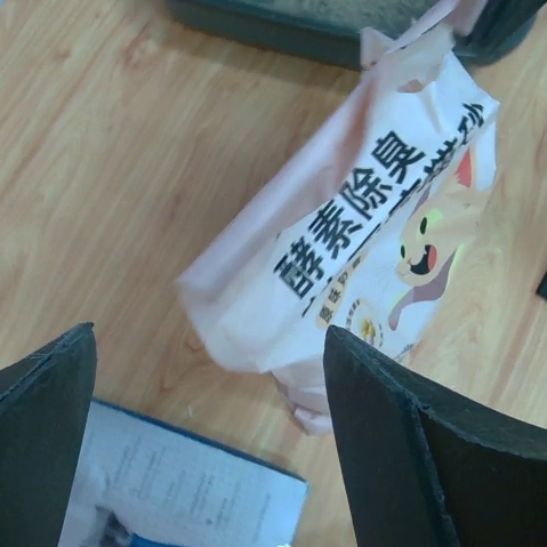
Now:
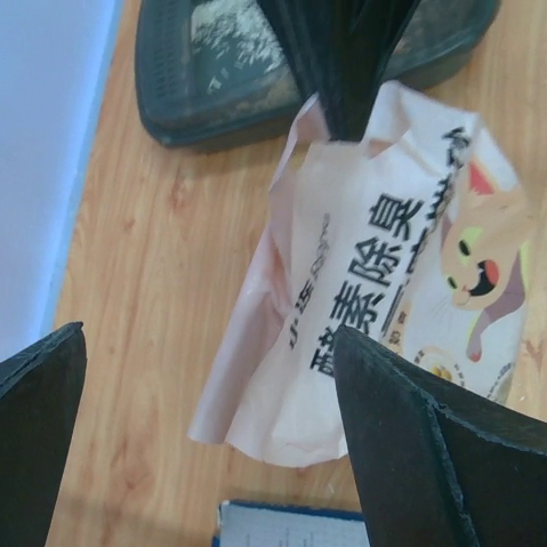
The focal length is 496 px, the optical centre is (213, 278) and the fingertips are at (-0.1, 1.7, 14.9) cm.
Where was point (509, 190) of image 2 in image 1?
[481, 189]
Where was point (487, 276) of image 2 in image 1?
[427, 260]
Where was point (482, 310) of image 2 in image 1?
[412, 287]
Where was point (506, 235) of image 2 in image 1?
[455, 231]
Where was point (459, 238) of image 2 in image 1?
[425, 214]
